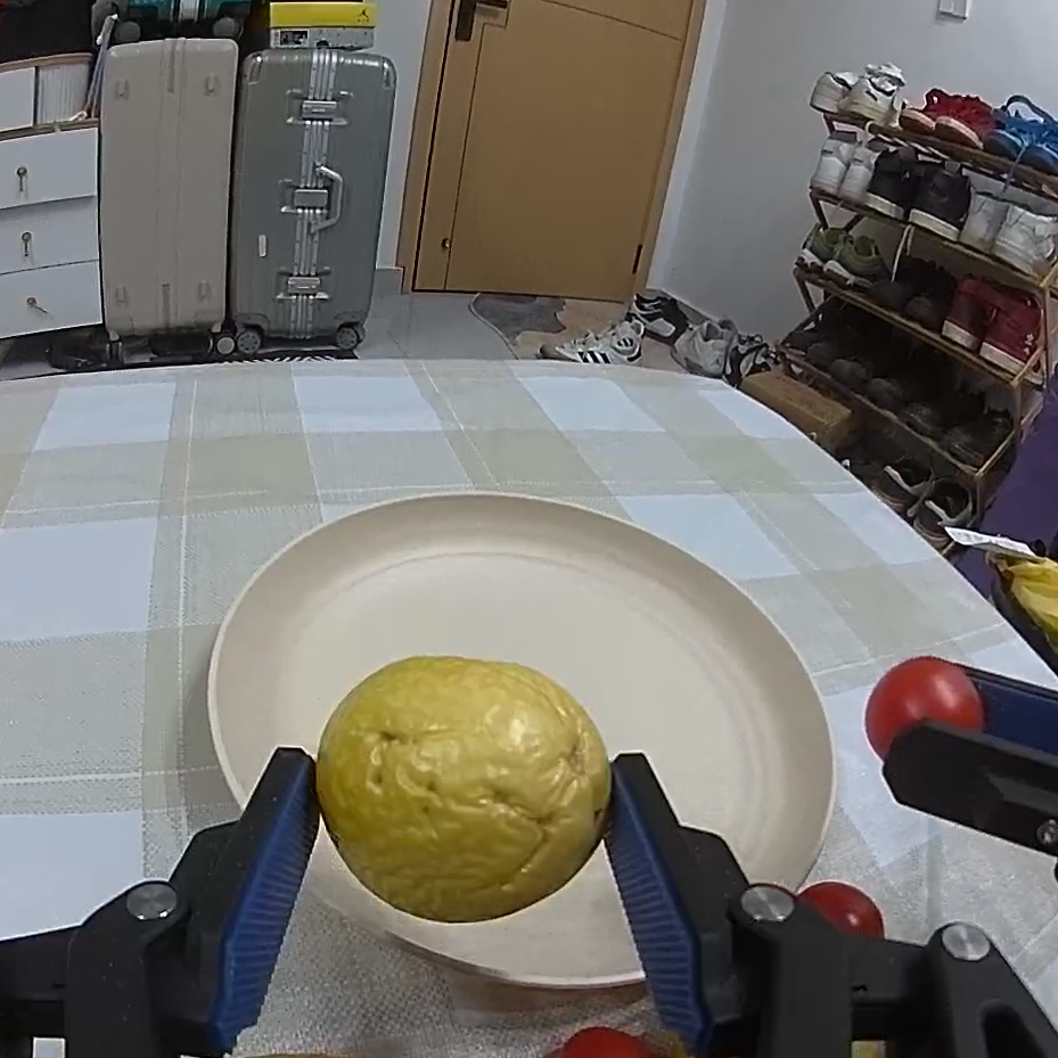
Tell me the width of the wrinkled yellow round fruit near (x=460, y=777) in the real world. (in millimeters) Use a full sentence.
To fit around the wrinkled yellow round fruit near (x=460, y=777), the fingers should spread 46 mm.

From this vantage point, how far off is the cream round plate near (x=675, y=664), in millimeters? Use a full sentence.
The depth of the cream round plate near (x=675, y=664) is 253 mm.

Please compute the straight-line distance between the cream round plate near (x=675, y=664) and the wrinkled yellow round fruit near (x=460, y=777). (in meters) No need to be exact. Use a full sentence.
The distance of the cream round plate near (x=675, y=664) from the wrinkled yellow round fruit near (x=460, y=777) is about 0.18 m.

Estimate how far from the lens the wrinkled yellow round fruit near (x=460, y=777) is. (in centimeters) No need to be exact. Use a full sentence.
Relative to the camera, the wrinkled yellow round fruit near (x=460, y=777) sits at a depth of 10 cm.

